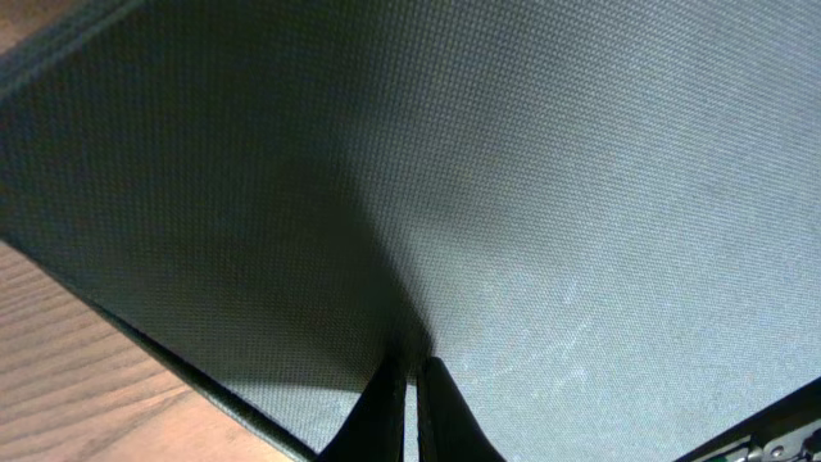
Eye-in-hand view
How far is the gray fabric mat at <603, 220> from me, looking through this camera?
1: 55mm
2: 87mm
2: 87mm
